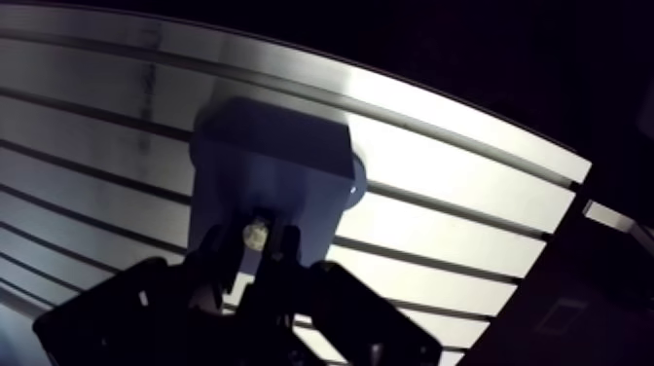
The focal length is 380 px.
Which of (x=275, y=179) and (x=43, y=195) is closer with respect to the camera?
(x=275, y=179)

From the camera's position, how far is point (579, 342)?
184.0cm

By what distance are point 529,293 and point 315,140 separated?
6.066 ft

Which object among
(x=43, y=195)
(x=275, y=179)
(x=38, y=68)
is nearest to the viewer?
(x=275, y=179)

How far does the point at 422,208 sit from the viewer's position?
26.2cm

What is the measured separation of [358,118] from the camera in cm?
23.2

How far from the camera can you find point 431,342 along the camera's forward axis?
0.095 m

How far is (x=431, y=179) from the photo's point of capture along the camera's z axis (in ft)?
0.822

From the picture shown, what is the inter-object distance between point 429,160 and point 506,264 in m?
0.125

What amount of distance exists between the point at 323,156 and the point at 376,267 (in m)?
0.135

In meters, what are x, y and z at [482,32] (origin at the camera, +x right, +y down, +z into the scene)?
(0.432, -0.436, 0.880)

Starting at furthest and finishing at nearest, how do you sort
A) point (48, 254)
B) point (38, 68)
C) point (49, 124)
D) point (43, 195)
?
point (48, 254) → point (43, 195) → point (49, 124) → point (38, 68)

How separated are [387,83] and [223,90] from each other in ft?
0.337

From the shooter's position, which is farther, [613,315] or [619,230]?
[613,315]

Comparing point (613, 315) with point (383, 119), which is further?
point (613, 315)

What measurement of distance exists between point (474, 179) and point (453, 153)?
2.7 cm

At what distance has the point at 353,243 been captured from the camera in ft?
0.927

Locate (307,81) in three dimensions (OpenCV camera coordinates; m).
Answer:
(-0.010, -0.068, 0.220)

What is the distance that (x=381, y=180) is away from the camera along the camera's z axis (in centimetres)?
25.2

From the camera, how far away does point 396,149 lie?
24.1cm

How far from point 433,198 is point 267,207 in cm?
13.9

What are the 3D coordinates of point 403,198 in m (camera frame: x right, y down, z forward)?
(0.057, 0.004, 0.263)

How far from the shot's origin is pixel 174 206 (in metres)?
0.266
